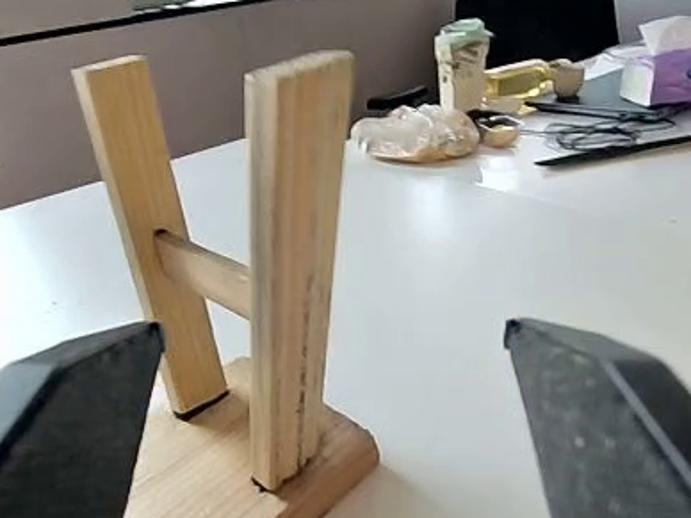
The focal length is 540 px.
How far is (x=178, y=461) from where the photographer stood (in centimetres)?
28.3

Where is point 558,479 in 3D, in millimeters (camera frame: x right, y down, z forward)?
(32, 33, 79)

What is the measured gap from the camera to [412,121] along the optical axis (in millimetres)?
802

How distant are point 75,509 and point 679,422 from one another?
76 mm

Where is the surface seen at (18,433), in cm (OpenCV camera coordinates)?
(-3.8, 2.0, 6.2)

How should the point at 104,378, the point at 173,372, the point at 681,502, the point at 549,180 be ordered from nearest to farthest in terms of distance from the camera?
the point at 681,502, the point at 104,378, the point at 173,372, the point at 549,180

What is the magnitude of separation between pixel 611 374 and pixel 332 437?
23.6cm

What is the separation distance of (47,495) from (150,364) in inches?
1.31

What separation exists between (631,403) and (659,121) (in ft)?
2.706

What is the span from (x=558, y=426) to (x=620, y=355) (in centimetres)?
1.6

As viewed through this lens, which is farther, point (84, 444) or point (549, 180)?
point (549, 180)

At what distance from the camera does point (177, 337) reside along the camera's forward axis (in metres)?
0.297

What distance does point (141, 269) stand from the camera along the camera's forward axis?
27.9cm

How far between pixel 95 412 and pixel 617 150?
73.1cm

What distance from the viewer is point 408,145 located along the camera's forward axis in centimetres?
77.6

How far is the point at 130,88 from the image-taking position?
265 mm

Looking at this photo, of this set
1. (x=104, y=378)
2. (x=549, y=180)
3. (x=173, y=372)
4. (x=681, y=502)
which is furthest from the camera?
(x=549, y=180)

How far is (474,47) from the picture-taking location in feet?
2.827

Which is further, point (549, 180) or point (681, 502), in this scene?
point (549, 180)

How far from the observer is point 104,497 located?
77mm

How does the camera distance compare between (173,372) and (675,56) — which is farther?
(675,56)

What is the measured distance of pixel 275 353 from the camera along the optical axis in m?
0.220

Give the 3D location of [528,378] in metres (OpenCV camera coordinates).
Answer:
(0.032, 0.021, 0.093)
